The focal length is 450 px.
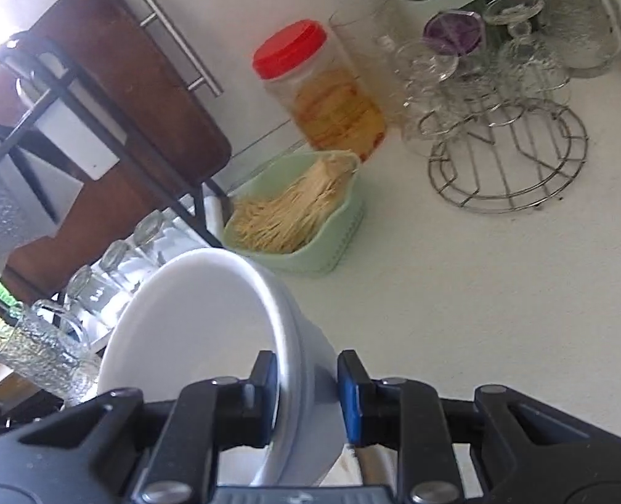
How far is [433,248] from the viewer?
15.78 inches

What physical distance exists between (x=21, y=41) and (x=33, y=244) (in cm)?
28.2

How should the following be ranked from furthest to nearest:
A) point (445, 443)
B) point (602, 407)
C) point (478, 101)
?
point (478, 101), point (602, 407), point (445, 443)

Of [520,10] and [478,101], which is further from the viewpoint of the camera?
[478,101]

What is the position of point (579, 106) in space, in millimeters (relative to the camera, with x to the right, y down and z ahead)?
(282, -152, 401)

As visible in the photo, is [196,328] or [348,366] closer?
[348,366]

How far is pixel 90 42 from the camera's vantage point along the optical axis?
0.44 metres

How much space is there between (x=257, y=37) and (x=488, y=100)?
0.28m

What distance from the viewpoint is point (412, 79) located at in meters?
0.39

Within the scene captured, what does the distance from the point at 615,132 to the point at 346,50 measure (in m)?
0.30

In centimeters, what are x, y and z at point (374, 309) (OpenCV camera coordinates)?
(5.6, 5.0, 39.4)

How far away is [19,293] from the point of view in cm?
54.8

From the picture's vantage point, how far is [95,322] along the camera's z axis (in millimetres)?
601

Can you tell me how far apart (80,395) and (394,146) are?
48.8 centimetres

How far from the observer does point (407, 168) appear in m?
0.48

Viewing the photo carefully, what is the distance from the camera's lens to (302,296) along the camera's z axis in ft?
1.48

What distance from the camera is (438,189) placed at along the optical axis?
17.22 inches

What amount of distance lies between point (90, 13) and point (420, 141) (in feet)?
1.34

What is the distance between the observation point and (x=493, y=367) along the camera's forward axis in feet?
1.00

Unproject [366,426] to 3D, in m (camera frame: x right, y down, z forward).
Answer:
(0.012, 0.038, 0.094)

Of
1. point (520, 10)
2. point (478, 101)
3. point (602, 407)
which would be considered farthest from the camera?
point (478, 101)

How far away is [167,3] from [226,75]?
119 mm

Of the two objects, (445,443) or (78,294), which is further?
(78,294)
